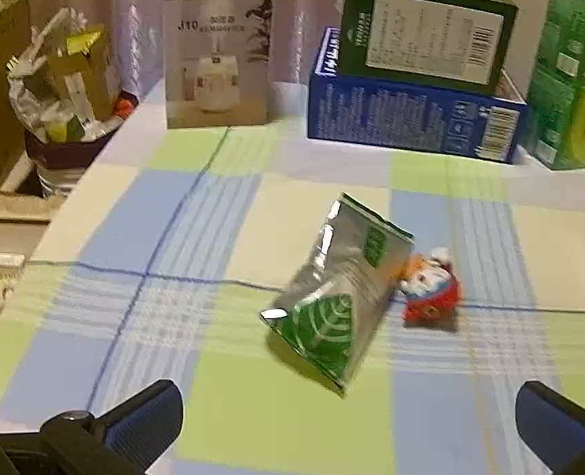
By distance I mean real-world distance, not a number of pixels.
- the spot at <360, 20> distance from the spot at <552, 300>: 14.8 inches.
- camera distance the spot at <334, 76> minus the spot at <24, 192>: -22.7 inches.
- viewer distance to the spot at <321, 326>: 14.9 inches.
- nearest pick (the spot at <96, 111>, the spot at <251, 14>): The spot at <251, 14>.
